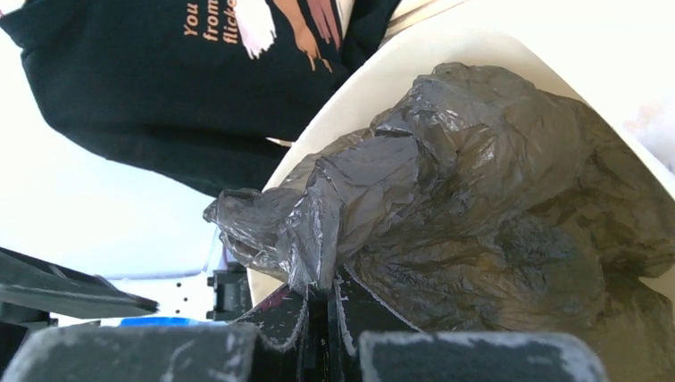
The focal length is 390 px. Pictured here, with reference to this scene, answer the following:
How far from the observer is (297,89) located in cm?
45.9

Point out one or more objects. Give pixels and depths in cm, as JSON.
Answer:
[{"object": "bag", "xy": [314, 239], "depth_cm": 11.1}]

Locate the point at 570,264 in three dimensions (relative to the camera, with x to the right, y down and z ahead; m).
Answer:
(0.103, 0.033, 0.169)

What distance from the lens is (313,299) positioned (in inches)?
3.69

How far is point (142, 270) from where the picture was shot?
83.9 cm

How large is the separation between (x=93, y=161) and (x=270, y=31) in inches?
17.28

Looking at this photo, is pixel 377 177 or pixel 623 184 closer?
pixel 377 177

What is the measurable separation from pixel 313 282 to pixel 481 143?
91 millimetres

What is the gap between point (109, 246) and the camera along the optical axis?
2.501 feet

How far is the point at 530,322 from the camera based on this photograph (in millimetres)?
160

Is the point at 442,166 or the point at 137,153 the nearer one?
the point at 442,166

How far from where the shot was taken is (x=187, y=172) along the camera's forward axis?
38.7cm

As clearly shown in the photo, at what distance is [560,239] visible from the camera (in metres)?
0.171

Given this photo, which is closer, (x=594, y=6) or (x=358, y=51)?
(x=594, y=6)

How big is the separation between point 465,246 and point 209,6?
1.210 ft

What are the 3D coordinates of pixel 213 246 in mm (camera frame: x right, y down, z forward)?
(-293, 132, 911)

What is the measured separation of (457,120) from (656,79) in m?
0.268

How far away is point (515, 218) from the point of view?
0.168 metres
